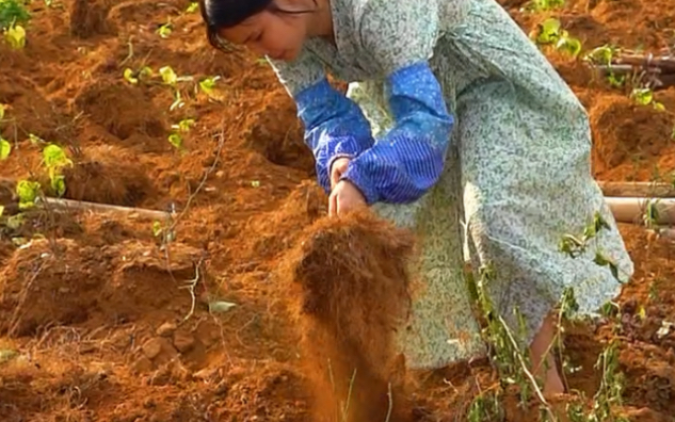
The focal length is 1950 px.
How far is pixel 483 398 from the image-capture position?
11.3ft

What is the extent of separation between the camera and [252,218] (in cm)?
547

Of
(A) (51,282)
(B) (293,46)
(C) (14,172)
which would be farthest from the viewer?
(C) (14,172)

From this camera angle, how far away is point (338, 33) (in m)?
4.00

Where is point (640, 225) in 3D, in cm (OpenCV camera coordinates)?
(83, 4, 531)

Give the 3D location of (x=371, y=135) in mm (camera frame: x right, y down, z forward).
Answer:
(74, -164, 4262)

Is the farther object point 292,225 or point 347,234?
point 292,225

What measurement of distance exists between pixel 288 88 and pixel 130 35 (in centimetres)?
316

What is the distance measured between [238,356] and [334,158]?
0.60 m

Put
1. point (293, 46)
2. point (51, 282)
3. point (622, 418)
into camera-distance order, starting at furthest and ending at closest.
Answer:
point (51, 282), point (293, 46), point (622, 418)

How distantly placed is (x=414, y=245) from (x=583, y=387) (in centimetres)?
63

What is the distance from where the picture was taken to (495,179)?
4118mm

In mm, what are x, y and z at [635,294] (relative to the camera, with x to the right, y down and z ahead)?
(755, 212, 4948)

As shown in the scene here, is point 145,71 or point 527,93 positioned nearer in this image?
point 527,93

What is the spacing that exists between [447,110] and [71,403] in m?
1.02

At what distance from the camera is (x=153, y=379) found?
4.30m

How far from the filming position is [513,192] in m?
4.12

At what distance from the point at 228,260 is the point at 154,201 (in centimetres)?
64

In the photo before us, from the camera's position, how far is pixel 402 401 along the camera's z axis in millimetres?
4208

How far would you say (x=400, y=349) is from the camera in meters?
4.26

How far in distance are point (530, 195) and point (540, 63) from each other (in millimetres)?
304

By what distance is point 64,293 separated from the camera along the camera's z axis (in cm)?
471

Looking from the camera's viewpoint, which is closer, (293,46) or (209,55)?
(293,46)
